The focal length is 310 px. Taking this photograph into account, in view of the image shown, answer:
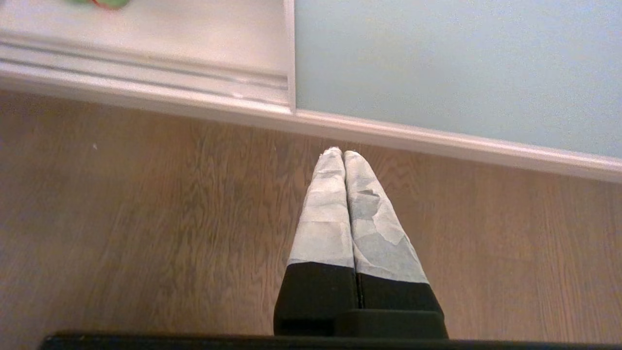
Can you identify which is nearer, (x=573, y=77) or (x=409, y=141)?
(x=573, y=77)

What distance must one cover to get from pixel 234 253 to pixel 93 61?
515 mm

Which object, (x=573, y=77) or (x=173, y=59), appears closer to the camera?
(x=573, y=77)

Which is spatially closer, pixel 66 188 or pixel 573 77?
pixel 573 77

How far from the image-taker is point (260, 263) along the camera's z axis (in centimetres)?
62.9

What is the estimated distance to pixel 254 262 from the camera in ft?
2.06

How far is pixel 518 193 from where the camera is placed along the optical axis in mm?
697

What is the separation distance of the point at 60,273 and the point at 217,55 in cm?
54.1

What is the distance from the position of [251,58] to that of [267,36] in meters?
0.07

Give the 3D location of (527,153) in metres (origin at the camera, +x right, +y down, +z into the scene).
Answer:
(0.453, -0.048, 0.651)

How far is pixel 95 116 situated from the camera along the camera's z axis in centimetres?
70.6

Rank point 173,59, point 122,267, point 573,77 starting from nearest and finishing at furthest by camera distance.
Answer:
point 573,77 < point 122,267 < point 173,59

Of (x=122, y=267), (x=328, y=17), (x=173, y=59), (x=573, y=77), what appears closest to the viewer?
(x=328, y=17)

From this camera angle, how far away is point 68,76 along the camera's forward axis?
664 mm

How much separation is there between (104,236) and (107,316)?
15.4 cm

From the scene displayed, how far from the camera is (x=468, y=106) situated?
0.55 metres

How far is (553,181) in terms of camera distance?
71.0cm

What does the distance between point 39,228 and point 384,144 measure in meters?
0.74

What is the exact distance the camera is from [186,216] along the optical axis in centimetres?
65.0

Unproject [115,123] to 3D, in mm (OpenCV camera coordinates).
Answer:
(-442, -120, 704)

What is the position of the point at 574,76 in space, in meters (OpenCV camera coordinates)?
(0.384, -0.147, 0.454)

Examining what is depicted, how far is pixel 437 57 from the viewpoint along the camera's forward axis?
45.8 cm

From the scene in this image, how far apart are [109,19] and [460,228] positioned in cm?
90.4
